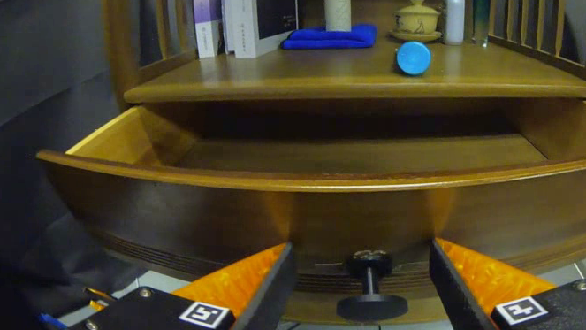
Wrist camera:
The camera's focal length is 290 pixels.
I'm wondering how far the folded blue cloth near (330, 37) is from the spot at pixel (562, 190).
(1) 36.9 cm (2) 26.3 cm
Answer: (1) 36.9 cm
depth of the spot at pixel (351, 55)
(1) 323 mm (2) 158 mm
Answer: (1) 323 mm
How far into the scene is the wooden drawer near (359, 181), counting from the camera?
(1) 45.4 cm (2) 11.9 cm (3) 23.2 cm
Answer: (2) 11.9 cm
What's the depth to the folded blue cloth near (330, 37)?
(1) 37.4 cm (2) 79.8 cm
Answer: (1) 37.4 cm
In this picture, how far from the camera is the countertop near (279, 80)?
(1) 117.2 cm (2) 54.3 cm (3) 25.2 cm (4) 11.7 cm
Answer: (3) 25.2 cm
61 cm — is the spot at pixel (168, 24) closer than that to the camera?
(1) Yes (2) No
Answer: (1) Yes
